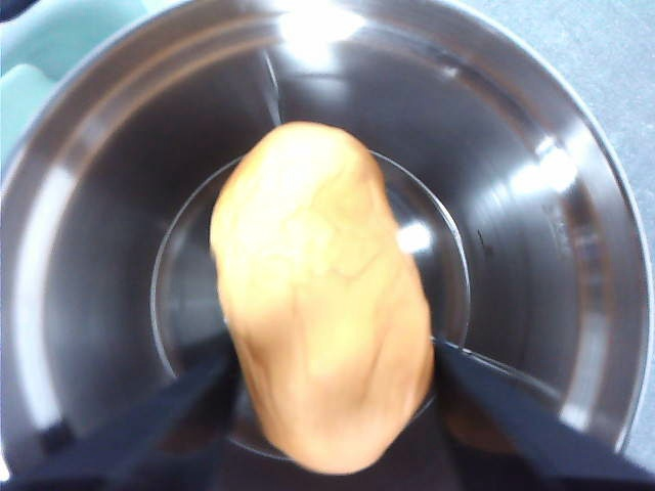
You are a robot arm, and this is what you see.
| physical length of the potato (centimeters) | 7.4 |
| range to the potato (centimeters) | 9.3 |
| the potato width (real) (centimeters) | 4.3 |
